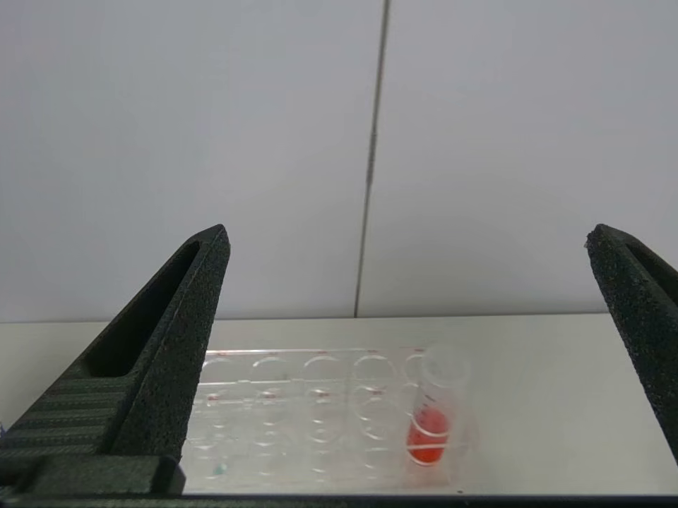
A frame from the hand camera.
(1) Which is more close to camera, the surface at (x=177, y=37) or the surface at (x=435, y=279)?
Solution: the surface at (x=177, y=37)
(2) The surface at (x=307, y=331) from the surface at (x=34, y=461), distance in centimetres?
Solution: roughly 39.7 cm
(3) Let me know the depth of the surface at (x=587, y=442). Use centimetres.
Solution: roughly 38.5 cm
(4) Quick one: depth of the surface at (x=581, y=242) in centimetres?
Solution: roughly 44.2 cm
(5) Could you estimate how far the surface at (x=602, y=365) is from the camera in centimetres?
Solution: roughly 45.4 cm
(6) What is the depth value of the surface at (x=307, y=331) in centimetres?
Solution: roughly 45.7 cm
(7) How far is the surface at (x=34, y=461) from me, looking through this camera in centimetres?
Solution: roughly 6.4 cm
